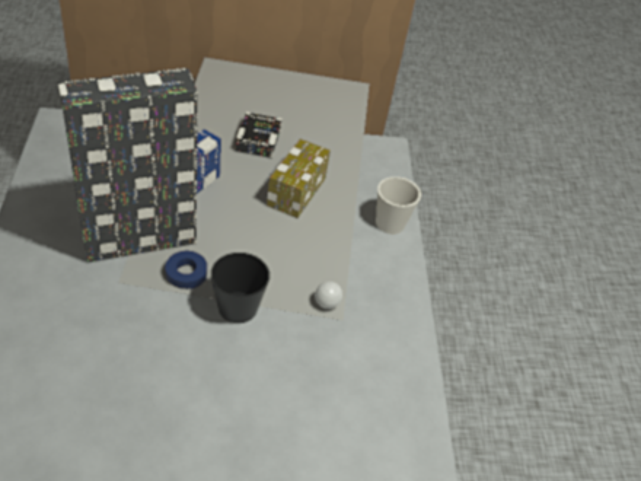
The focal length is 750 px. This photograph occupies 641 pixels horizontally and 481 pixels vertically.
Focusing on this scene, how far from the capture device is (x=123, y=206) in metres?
1.111

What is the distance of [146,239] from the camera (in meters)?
1.180

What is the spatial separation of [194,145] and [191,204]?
11.9 centimetres

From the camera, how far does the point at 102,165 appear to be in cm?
104.2

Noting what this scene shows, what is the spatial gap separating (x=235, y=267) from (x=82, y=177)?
10.26 inches

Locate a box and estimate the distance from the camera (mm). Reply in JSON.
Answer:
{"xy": [133, 161], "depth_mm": 1056}

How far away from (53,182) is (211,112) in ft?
1.144

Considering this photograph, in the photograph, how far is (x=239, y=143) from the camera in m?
1.385

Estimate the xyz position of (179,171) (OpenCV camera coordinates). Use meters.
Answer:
(-0.209, -0.103, 1.101)

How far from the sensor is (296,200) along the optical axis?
4.167 feet

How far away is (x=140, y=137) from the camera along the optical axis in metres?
1.032

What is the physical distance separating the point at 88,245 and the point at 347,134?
22.59 inches

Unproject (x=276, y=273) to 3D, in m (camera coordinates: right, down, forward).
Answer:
(-0.073, 0.053, 1.207)

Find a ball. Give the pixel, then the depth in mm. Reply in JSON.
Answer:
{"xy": [328, 295], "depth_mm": 1141}

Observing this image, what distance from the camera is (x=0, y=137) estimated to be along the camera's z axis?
226.7cm

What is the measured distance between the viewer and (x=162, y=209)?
114.4 cm
